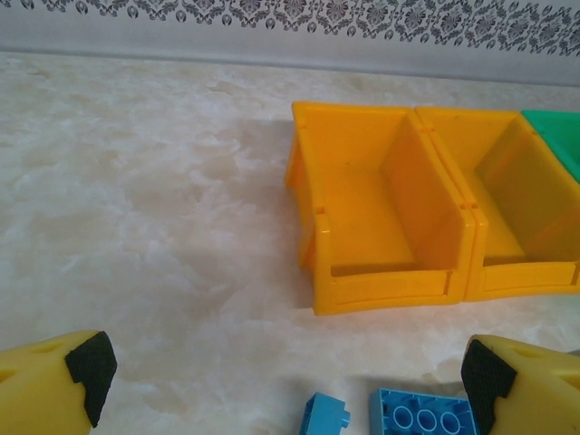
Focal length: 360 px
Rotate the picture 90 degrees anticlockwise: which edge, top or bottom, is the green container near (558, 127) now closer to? top
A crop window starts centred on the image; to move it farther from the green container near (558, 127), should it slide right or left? left
